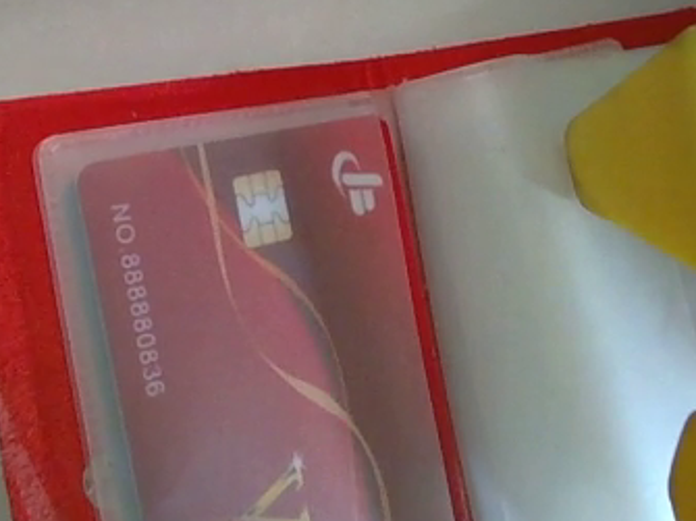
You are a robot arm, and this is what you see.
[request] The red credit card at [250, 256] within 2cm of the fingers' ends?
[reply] No
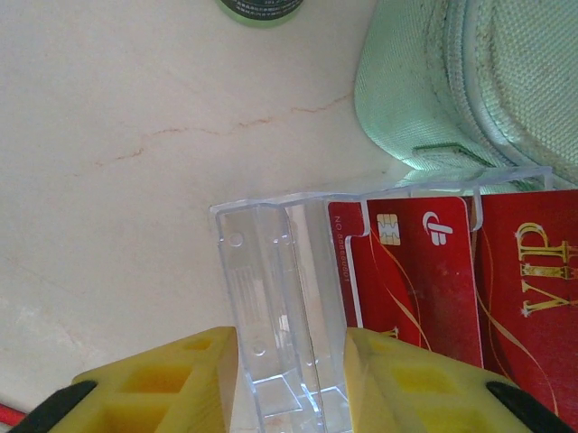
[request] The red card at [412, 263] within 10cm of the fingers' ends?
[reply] Yes
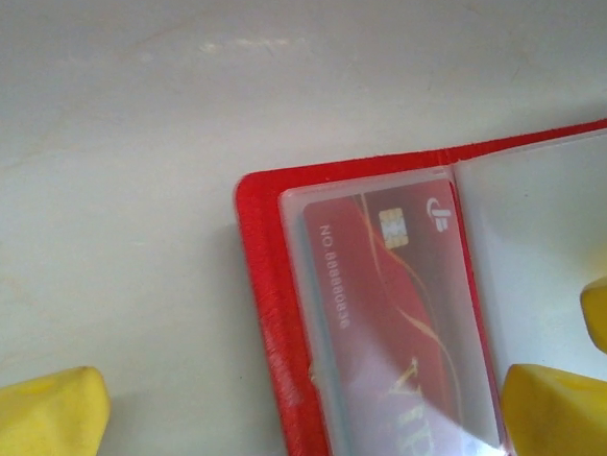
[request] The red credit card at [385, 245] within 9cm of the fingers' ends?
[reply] Yes
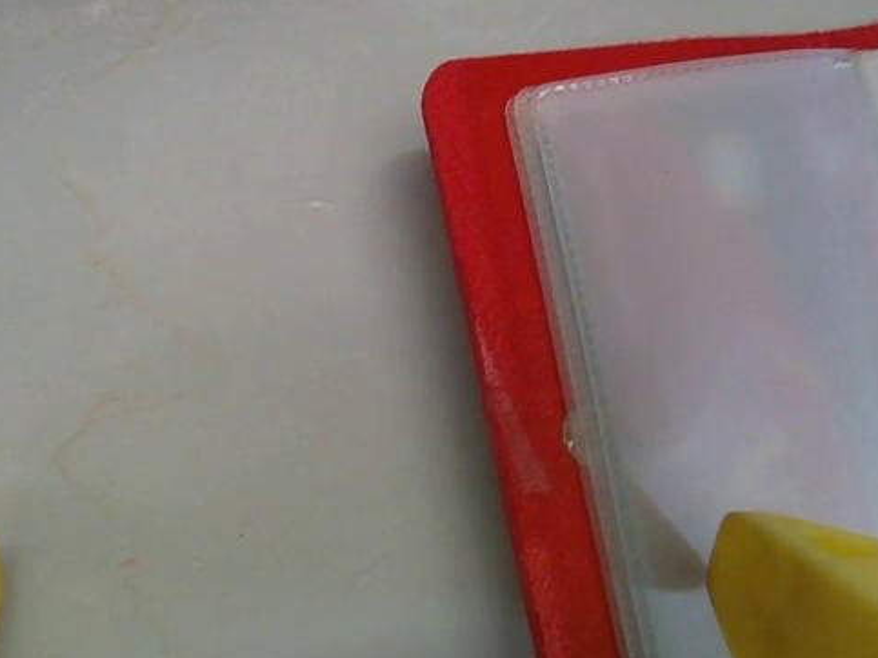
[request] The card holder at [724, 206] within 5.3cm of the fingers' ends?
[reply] No
